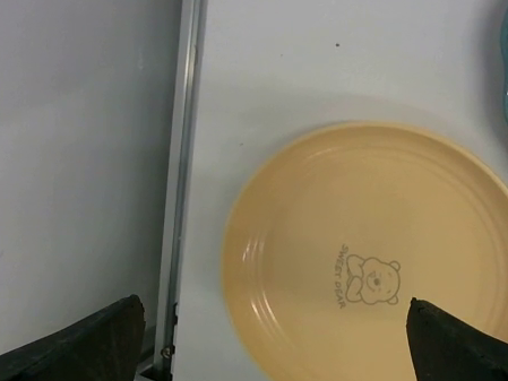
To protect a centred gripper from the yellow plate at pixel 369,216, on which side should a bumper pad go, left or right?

Right

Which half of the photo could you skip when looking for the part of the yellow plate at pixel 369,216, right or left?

Left

